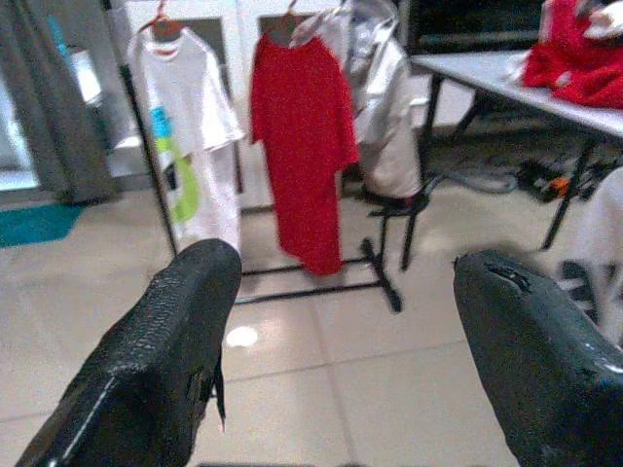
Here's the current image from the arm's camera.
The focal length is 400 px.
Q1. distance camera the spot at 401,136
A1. 39.7 inches

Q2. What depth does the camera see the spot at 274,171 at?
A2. 45.2 inches

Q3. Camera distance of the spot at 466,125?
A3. 43.0 inches

